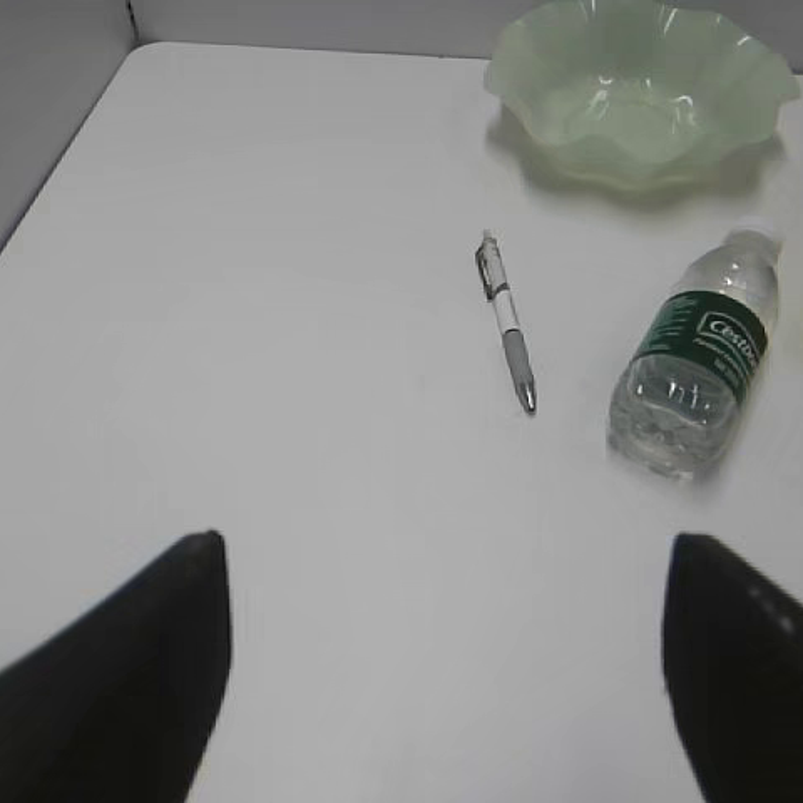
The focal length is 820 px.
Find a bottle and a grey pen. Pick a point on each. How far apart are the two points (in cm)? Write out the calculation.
Bottle: pixel (683, 385), depth ≈ 38.7 cm
Grey pen: pixel (489, 263), depth ≈ 51.2 cm
Difference across the image ≈ 11.0 cm
Depth difference = 51.2 - 38.7 = 12.5 cm
Straight-line distance = √(difference across the image² + depth difference²) = √(11.0² + 12.5²) = 16.7 cm
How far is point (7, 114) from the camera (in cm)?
53.3
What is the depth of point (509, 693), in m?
0.340
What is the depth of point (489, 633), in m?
0.357
